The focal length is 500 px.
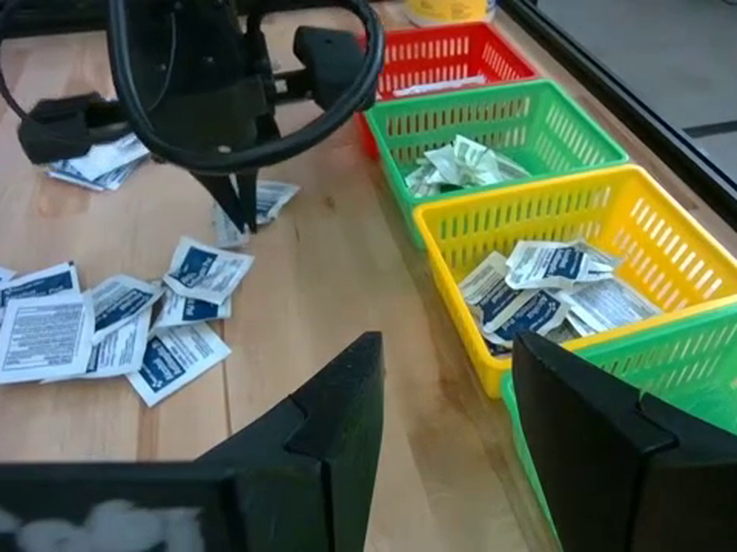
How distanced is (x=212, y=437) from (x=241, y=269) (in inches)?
4.49

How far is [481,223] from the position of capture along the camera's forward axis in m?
0.30

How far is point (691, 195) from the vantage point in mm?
366

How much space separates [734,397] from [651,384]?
0.05 m

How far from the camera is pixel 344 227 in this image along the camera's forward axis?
35.9 cm

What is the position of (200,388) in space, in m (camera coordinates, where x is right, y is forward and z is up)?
(-0.090, 0.279, -0.061)

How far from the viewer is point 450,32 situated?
1.472 feet

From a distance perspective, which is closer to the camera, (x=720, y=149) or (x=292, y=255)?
(x=292, y=255)

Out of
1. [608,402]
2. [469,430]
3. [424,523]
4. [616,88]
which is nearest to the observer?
[608,402]

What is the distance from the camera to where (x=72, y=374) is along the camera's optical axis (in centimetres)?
28.0

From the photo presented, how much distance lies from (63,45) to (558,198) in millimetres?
561

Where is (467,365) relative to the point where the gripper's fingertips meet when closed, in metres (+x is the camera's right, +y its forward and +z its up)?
(0.036, 0.171, -0.032)

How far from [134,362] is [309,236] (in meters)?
0.14

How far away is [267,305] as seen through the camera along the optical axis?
1.034ft

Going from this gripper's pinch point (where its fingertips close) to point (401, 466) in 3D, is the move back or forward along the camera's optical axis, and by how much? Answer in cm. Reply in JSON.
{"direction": "forward", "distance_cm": 13.6}

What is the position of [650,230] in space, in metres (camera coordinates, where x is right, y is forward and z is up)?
(0.175, 0.295, 0.028)

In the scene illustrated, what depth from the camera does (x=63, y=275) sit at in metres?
0.33

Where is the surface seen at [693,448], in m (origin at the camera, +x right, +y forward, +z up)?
(0.040, 0.058, -0.021)

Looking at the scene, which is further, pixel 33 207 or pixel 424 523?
pixel 33 207

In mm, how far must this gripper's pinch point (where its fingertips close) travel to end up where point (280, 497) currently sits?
68

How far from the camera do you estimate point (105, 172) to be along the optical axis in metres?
0.40

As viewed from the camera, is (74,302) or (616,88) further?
(616,88)

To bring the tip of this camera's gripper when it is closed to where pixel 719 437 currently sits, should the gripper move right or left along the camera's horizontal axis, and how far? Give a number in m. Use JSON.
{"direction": "right", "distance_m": 0.026}

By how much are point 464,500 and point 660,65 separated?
2743 millimetres

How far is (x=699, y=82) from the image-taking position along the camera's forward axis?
218.3 cm

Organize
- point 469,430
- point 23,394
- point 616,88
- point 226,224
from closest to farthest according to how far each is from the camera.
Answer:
point 469,430, point 23,394, point 226,224, point 616,88

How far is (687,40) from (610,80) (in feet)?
8.86
